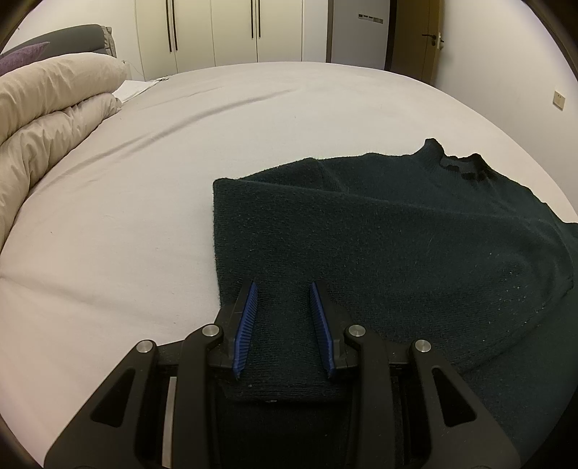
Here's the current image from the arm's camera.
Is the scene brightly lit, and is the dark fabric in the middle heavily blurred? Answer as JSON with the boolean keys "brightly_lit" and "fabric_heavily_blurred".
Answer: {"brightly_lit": true, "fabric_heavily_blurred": false}
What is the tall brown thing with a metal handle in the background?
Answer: a door
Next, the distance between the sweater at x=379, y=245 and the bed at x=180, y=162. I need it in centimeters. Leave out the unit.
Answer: 20.7
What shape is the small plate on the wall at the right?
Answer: The small wall plate is roughly rectangular.
